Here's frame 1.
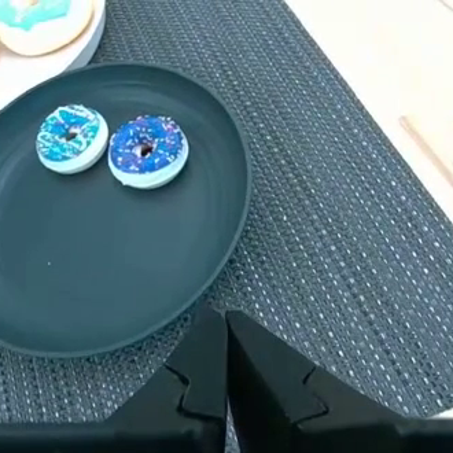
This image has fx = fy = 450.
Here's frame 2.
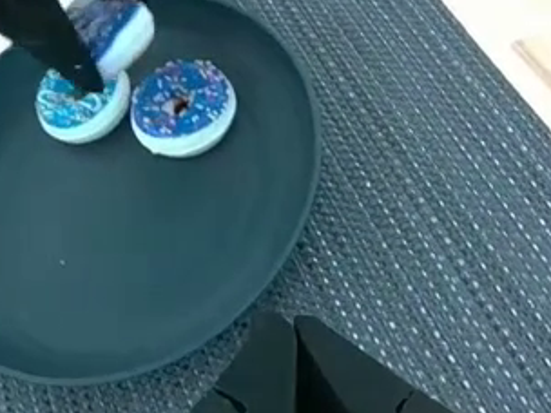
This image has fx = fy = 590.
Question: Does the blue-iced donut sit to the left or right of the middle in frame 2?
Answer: left

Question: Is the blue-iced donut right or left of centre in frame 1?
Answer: left

